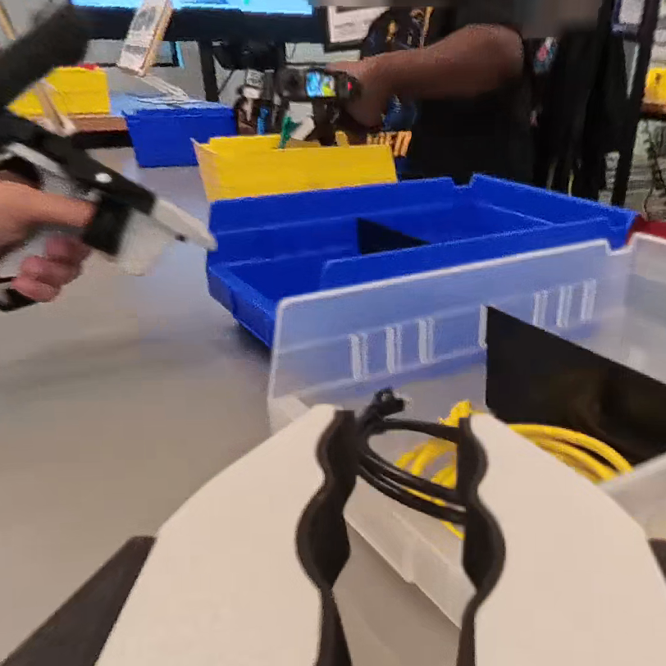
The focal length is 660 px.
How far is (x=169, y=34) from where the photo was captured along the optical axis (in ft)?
12.83

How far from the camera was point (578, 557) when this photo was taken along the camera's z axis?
0.08 metres

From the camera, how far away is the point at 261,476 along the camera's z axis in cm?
10.4

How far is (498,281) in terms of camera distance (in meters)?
0.42

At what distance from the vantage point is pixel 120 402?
486 millimetres

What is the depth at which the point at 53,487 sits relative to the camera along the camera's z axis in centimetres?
38.4

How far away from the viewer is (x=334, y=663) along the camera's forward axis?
2.70 inches

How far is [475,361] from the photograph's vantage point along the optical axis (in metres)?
0.44

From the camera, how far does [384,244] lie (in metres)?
0.62
